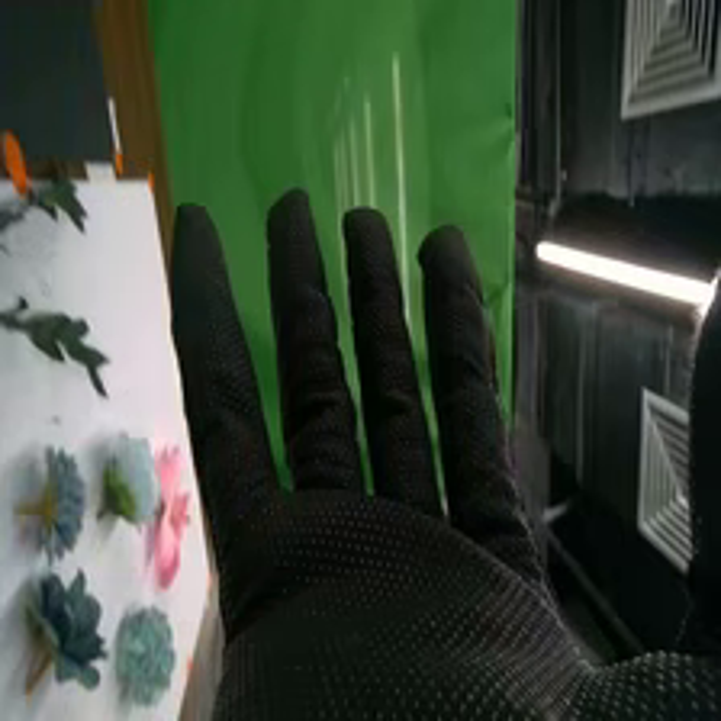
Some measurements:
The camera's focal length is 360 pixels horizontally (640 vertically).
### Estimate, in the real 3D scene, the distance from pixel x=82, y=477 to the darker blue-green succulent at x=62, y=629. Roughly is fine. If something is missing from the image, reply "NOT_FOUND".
6 centimeters

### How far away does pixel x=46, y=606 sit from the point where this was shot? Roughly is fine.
22 centimeters

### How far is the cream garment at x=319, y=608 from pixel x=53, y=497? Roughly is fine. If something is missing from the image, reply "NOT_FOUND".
NOT_FOUND

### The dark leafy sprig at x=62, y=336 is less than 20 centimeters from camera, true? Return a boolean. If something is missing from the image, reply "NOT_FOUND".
False

